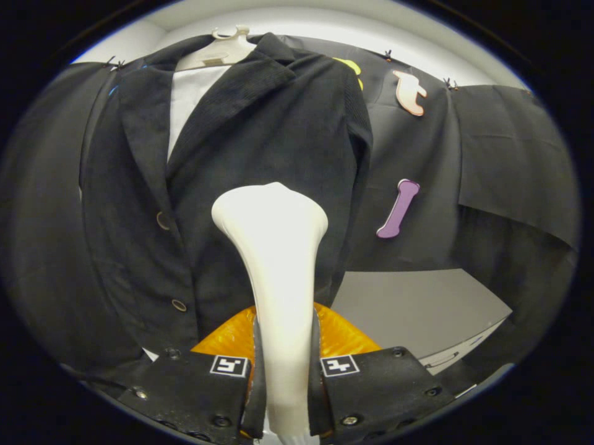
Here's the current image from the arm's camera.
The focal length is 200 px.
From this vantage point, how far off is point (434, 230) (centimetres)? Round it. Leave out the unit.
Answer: 79
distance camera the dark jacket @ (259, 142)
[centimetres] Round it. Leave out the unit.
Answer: 19
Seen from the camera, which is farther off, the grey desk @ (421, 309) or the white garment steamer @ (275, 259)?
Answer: grey desk
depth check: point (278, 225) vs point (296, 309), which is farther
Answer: point (278, 225)
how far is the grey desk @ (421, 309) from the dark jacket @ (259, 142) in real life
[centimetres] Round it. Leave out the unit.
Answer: 45
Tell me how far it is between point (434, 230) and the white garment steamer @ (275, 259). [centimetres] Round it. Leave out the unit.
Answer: 95
